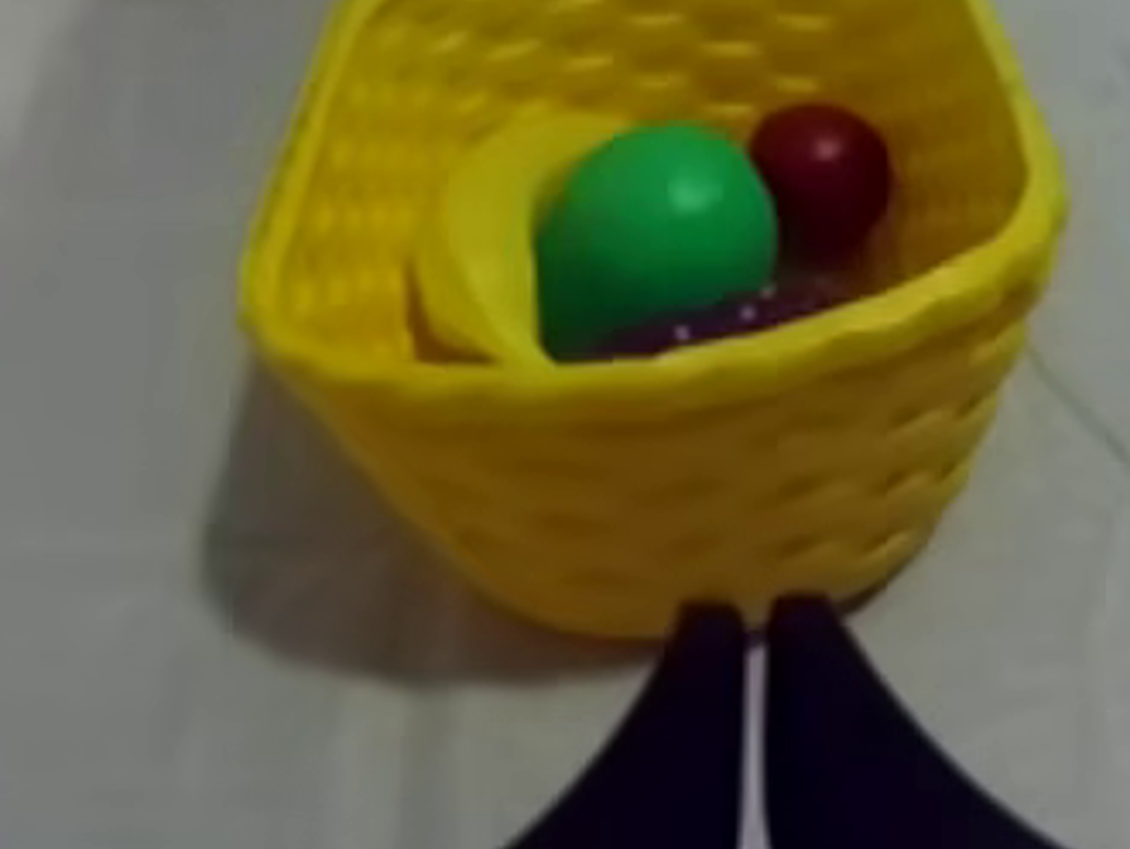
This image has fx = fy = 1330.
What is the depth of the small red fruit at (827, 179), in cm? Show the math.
True size ≈ 5.2 cm
Endpoints: (806, 105), (852, 266)
Size in the image = √((852 − 806)² + (266 − 105)²) = 167 px
Depth = focal length × true size ÷ size in the image = 1330 × 5.2 ÷ 167 = 41.4 cm
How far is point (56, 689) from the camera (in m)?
0.317
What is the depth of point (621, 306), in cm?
36.7
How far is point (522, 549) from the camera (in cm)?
28.0
